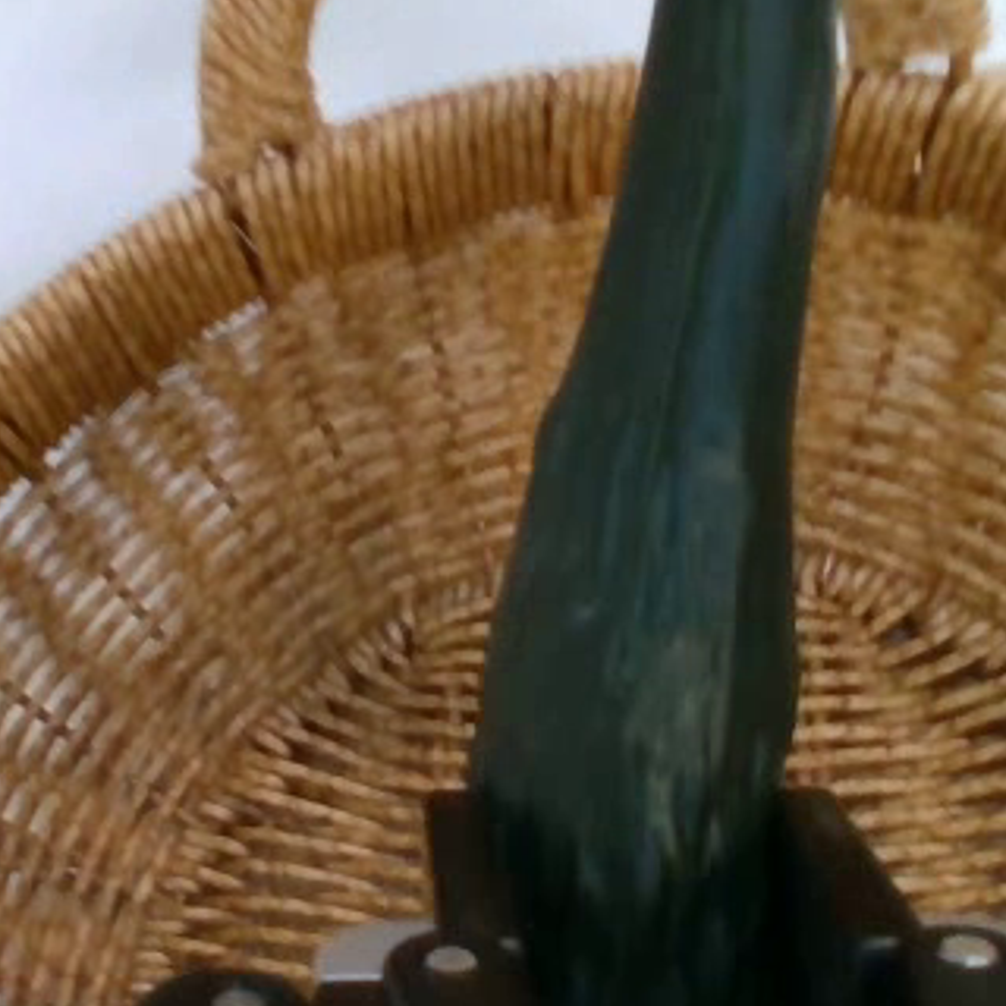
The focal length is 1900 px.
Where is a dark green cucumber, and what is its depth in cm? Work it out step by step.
Location: (642, 668)
Edge pixels: (518, 525), (792, 539)
Size in pixels = sqrt((792 - 518)^2 + (539 - 525)^2) = 274 px
Real size ≈ 2.5 cm
Depth = focal length * real size / size in pixels = 1900 * 2.5 / 274 = 17.3 cm
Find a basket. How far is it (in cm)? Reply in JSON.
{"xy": [89, 712], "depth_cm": 31.8}
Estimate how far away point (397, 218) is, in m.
0.29
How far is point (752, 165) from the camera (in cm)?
18.5
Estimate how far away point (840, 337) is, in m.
0.29
